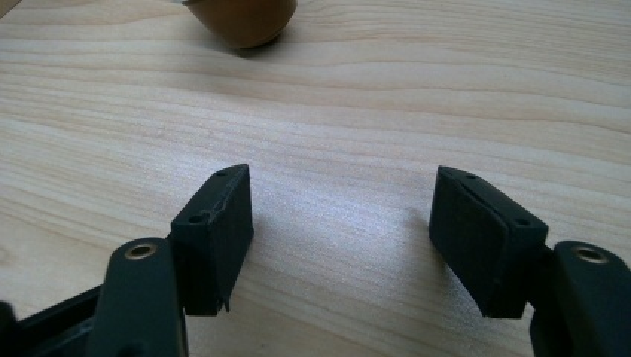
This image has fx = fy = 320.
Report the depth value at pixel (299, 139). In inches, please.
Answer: I'd estimate 4.9 inches.
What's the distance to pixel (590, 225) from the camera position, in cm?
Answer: Roughly 10.9 centimetres from the viewpoint.
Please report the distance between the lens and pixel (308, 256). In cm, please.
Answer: It's 10.3 centimetres away.
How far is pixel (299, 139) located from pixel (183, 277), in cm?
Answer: Roughly 7.3 centimetres in a straight line.
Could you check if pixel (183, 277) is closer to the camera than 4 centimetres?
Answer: nope
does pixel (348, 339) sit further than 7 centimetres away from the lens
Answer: yep
